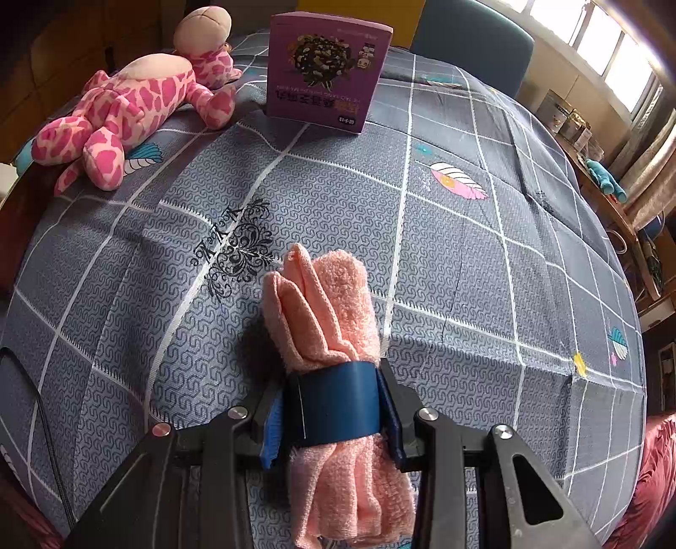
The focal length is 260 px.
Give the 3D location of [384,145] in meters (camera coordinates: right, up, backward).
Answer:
(0.050, 0.144, -0.218)

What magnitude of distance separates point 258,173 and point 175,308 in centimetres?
11.6

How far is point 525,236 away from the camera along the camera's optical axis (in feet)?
0.67

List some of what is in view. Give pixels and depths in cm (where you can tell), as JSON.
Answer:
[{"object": "black cable", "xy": [46, 424]}, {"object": "purple box", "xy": [325, 72], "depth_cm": 16.2}, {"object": "rolled pink towel", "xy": [328, 313], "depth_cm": 9.2}, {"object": "pink giraffe plush", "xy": [127, 110]}, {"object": "grey cloth", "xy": [465, 275], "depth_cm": 16.6}]

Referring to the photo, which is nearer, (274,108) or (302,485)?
(302,485)

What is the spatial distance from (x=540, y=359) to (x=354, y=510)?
0.17 m

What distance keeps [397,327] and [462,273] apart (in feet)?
0.23

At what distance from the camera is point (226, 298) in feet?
0.41

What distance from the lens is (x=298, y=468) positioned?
73 mm

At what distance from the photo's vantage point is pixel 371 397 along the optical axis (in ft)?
0.28

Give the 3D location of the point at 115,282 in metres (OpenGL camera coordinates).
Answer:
(-0.129, 0.007, -0.114)

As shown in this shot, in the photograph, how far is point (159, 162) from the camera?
6.34 inches

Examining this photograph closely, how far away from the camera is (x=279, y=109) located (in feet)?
0.67

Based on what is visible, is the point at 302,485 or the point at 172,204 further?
the point at 172,204

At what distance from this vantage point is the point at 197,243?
4.72 inches

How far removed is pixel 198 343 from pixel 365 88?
0.23 metres

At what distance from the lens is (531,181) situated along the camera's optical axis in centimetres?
25.4

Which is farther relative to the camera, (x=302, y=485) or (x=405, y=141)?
(x=405, y=141)
